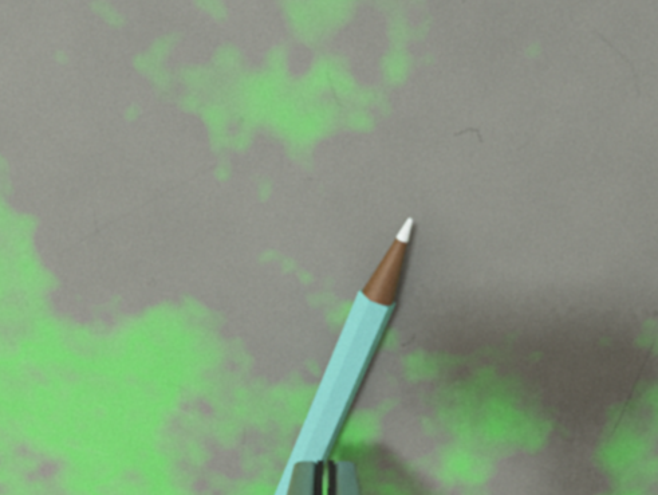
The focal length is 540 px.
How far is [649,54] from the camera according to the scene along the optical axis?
0.360 ft

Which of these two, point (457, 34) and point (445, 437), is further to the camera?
point (445, 437)

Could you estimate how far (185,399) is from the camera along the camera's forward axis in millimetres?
141

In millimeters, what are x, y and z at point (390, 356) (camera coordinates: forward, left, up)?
(135, -15, -27)

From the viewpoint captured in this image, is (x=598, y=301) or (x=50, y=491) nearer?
(x=598, y=301)

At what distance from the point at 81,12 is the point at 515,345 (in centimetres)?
12.3

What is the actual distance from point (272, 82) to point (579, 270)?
8.2 centimetres

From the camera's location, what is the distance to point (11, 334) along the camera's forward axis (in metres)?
0.136

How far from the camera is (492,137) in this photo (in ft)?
0.381

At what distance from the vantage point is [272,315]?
132 mm

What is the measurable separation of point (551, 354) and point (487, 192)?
0.150ft

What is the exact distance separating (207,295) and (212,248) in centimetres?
1.2

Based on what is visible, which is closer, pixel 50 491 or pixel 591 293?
pixel 591 293

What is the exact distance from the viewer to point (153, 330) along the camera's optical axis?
135mm

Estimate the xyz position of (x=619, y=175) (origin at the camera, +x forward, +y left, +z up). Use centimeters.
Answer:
(11.8, -6.4, 1.6)

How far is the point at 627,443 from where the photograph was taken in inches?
5.59

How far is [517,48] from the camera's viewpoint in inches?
4.33
